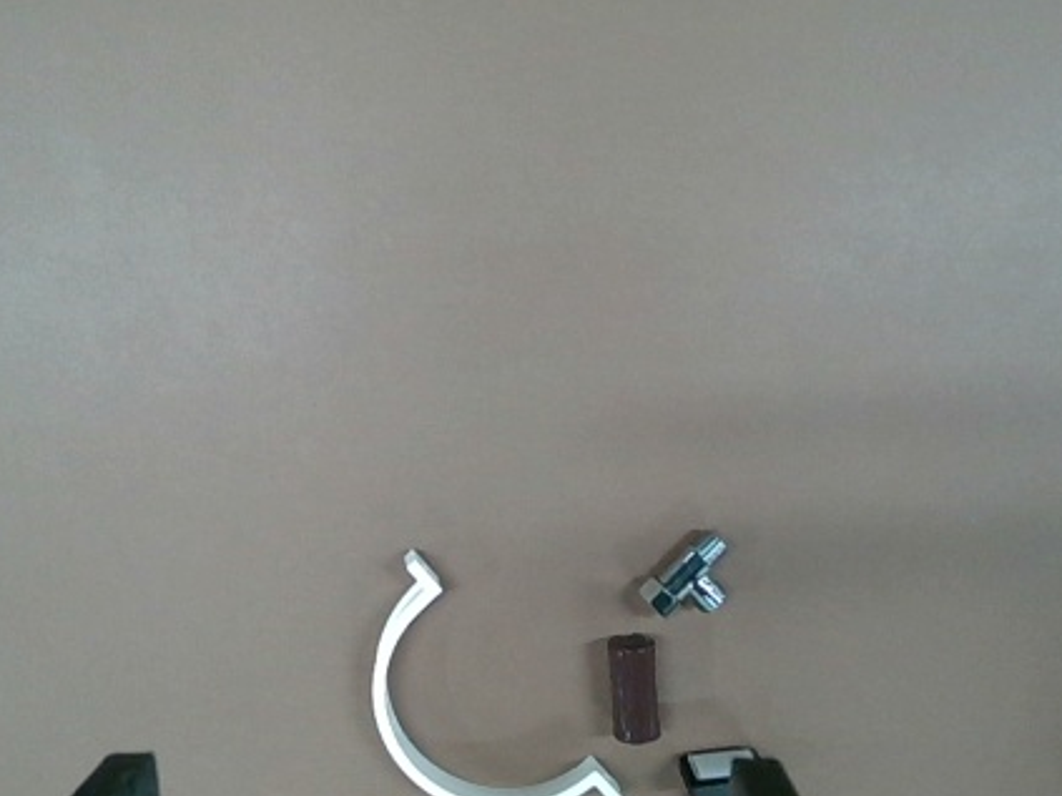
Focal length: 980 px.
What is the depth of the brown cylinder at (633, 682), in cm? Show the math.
True span ~ 6.5 cm
Edge pixels: (630, 636), (637, 742)
Span in the image = sqrt((637 - 630)**2 + (742 - 636)**2) = 106 px
Depth = focal length * true span / span in the image = 980 * 6.5 / 106 = 60.1 cm
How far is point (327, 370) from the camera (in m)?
0.578
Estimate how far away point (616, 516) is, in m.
0.599
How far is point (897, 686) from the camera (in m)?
0.623
